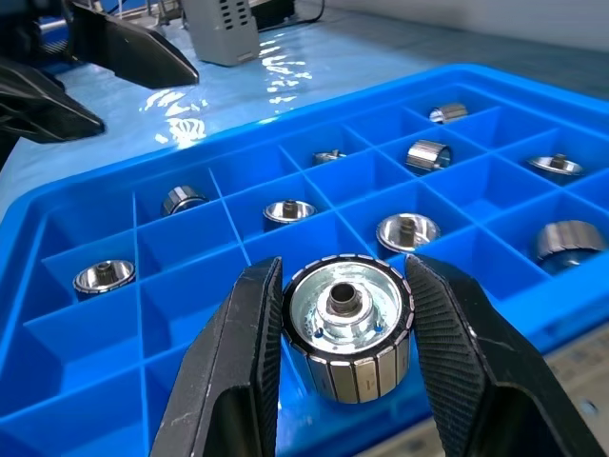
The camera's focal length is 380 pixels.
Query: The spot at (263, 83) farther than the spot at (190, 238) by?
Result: Roughly 31.0 cm
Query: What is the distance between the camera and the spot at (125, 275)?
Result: Roughly 21.2 cm
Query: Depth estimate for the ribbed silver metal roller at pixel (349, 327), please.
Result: Roughly 9.4 cm
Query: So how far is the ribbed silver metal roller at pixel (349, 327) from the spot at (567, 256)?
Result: Roughly 14.4 cm
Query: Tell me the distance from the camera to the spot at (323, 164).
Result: Roughly 25.7 cm
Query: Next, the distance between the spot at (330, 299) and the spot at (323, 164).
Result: Roughly 17.1 cm
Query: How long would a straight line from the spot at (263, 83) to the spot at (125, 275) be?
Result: Roughly 41.0 cm
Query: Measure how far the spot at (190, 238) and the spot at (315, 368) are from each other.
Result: Roughly 15.9 cm
